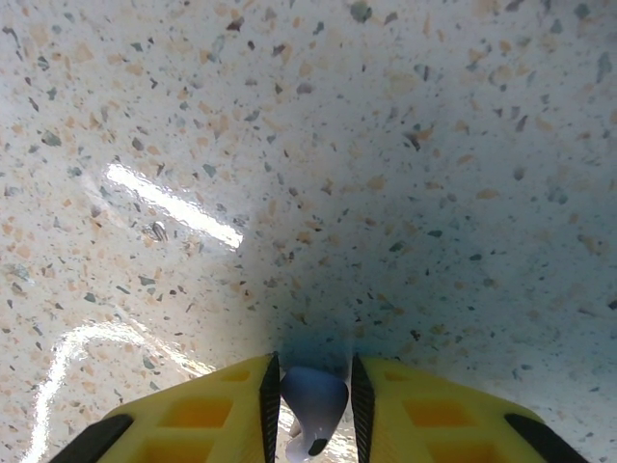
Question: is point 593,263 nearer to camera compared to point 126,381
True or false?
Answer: True.

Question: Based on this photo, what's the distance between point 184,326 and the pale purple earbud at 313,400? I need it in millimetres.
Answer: 37 millimeters.

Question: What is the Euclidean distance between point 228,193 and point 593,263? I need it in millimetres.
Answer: 76 millimeters.

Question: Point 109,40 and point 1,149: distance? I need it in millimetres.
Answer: 38 millimeters.

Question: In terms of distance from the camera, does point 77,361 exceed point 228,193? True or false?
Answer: True.

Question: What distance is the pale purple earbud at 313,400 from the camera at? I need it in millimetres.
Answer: 88 millimeters.

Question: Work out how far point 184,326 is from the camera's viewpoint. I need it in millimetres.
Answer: 95 millimeters.

